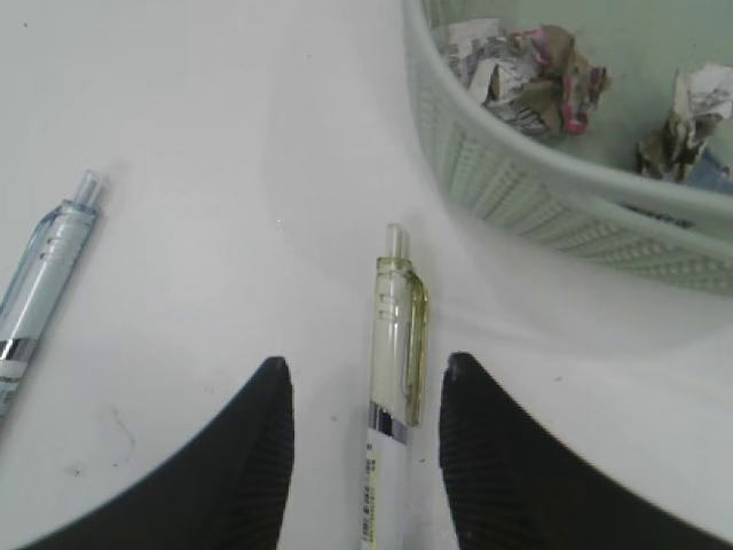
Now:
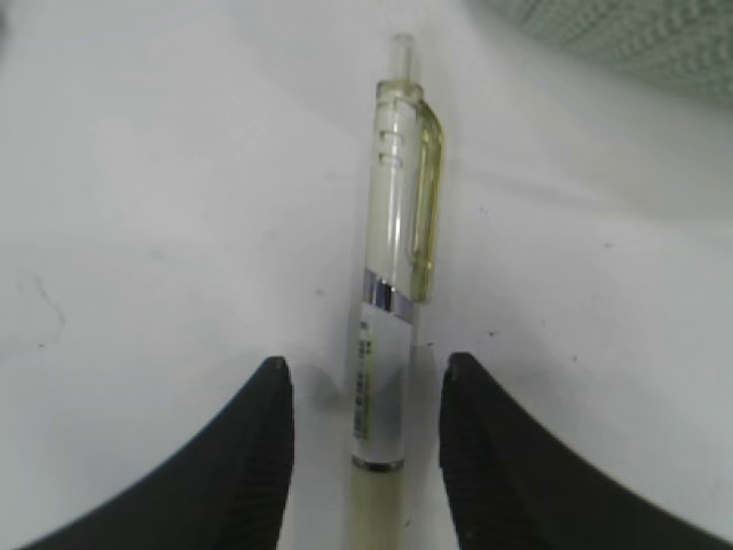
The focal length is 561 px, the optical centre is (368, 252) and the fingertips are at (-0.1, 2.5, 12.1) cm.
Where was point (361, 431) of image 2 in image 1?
[368, 535]
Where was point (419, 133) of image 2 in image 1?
[409, 295]
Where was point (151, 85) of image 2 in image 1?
[209, 251]
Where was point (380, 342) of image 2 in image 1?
[382, 459]
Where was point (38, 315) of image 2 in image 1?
[113, 436]
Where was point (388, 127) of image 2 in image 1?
[386, 292]
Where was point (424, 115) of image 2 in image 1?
[412, 281]
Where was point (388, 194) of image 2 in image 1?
[387, 342]
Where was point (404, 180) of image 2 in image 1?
[399, 330]
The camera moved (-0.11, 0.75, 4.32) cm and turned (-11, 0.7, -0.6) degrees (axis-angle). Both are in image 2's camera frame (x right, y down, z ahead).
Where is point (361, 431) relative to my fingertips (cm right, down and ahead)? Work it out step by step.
Match in image 1: (368, 535)
Lens distortion: small, but there's too little parallax to triangulate reliably
Depth: about 12.2 cm
Right of the camera = (x - centre x) * depth / focal length = (361 - 368) * 12.2 / 561 = -0.2 cm
Down from the camera = (y - centre y) * depth / focal length = (431 - 252) * 12.2 / 561 = 3.9 cm
From the fingertips = (right, down, depth) - fingertips = (-0.2, 3.9, 12.2) - (-0.1, 2.5, 12.1) = (-0.1, 1.4, 0.1) cm
Would the fingertips close on that exact spot? maybe
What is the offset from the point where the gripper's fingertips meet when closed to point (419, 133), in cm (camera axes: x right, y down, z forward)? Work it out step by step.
Match in image 1: (409, 295)
Lens distortion: small
With the camera's turn undone = (409, 295) rotated by (11, -0.7, 0.6) degrees = (402, 187)
Shift in y = 187 - 133 = 54 px
Pixels from centre = 187 - 252 = -65 px
Depth = (focal length * move down - pixels from centre * move ahead) / shift = (561 * 0.75 - (-65) * 4.32) / 54 = (420.75 - (-280.8)) / 54 = 701.55 / 54 = 13.0 cm
Right of the camera = (x - centre x) * depth / focal length = (419 - 368) * 13.0 / 561 = 1.2 cm
Down from the camera = (y - centre y) * depth / focal length = (133 - 252) * 13.0 / 561 = -2.8 cm
From the fingertips = (right, down, depth) - fingertips = (1.2, -2.8, 13.0) - (-0.1, 2.5, 12.1) = (1.3, -5.3, 0.9) cm
Would the fingertips close on that exact spot? no
